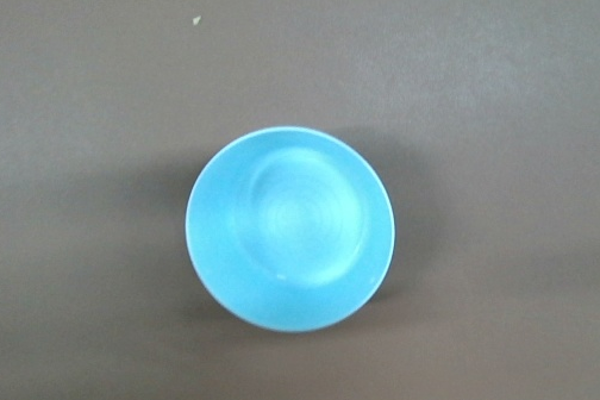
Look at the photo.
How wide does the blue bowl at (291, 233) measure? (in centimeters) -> It measures about 13 centimeters.
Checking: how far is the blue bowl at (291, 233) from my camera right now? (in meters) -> Its depth is about 0.31 meters.
